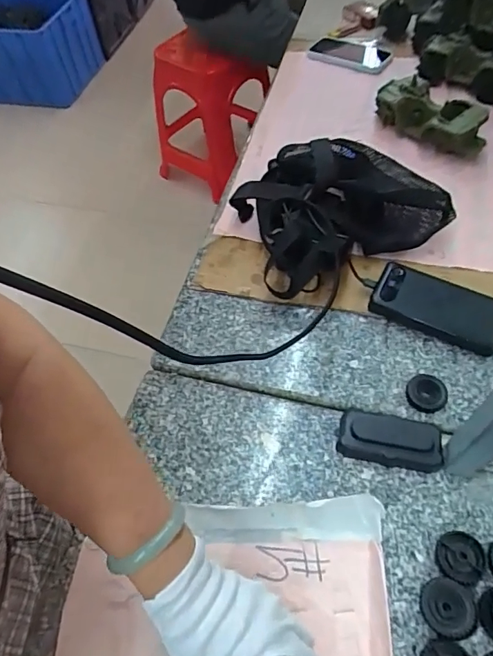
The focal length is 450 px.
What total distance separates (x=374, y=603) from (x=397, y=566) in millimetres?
41

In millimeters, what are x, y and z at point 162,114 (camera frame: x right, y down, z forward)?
(-348, -885, 1880)

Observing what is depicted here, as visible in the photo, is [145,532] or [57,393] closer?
[57,393]

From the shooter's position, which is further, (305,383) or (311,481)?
(305,383)

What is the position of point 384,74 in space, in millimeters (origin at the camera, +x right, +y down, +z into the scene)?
(313, -575, 1025)

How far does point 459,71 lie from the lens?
0.890 metres

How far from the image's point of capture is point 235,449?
506 mm

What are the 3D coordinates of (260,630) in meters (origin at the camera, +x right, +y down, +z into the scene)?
(0.010, 0.223, 0.335)

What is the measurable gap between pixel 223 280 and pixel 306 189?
165mm

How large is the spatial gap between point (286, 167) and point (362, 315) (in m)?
0.240

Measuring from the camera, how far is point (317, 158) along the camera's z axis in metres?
0.639

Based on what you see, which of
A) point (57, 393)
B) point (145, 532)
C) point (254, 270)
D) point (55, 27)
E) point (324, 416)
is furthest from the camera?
point (55, 27)

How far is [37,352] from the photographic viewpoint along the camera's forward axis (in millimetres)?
271

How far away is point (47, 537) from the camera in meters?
0.513

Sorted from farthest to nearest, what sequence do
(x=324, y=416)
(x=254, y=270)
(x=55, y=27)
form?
(x=55, y=27), (x=254, y=270), (x=324, y=416)

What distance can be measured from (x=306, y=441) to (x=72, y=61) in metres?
2.576

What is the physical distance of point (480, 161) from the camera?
76.3cm

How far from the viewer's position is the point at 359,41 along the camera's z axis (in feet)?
3.737

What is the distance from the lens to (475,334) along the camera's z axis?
551 mm

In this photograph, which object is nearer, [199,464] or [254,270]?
[199,464]

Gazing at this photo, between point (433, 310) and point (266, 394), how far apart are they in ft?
0.771

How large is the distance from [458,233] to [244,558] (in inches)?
20.58

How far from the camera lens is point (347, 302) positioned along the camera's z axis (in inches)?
23.83
